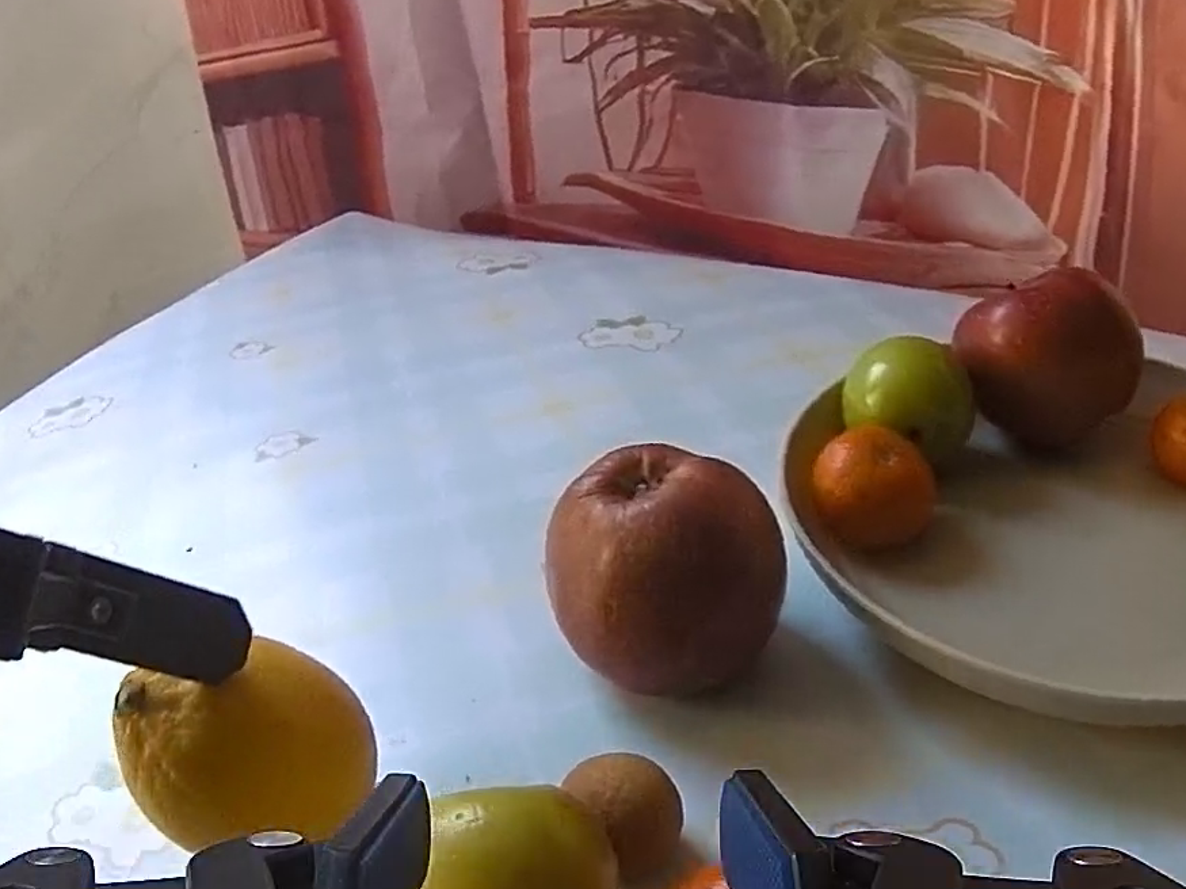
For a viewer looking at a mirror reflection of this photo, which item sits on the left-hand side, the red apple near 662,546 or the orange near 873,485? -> the orange
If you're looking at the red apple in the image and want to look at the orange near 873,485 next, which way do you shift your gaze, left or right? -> right
